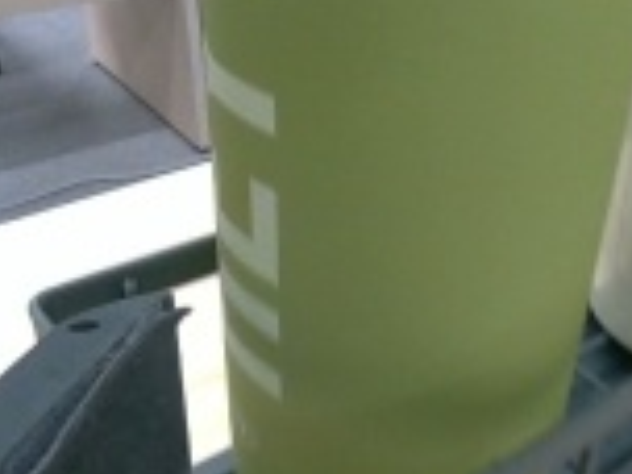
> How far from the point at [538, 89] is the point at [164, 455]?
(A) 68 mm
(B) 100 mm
(A) 68 mm
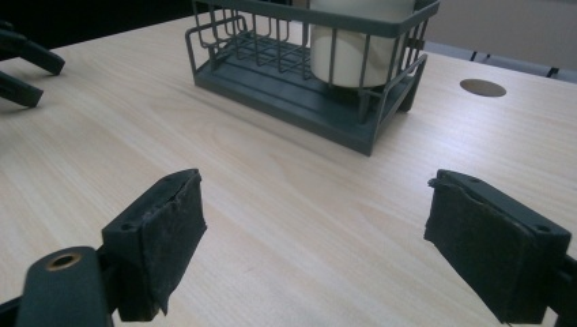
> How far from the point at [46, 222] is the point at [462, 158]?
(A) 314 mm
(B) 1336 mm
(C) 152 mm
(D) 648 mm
(A) 314 mm
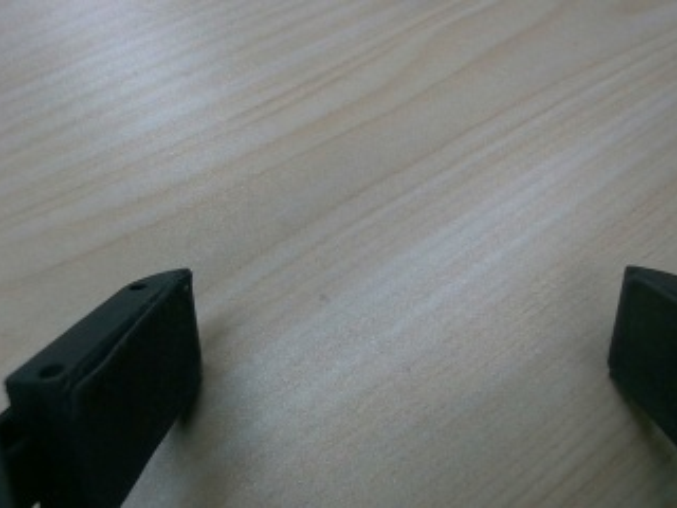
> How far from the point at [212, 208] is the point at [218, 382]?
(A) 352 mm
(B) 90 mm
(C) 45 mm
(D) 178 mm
(C) 45 mm
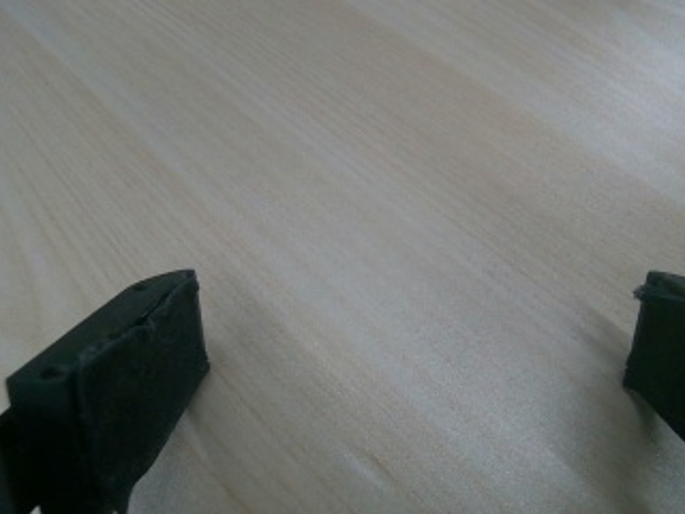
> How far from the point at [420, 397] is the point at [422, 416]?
4 mm
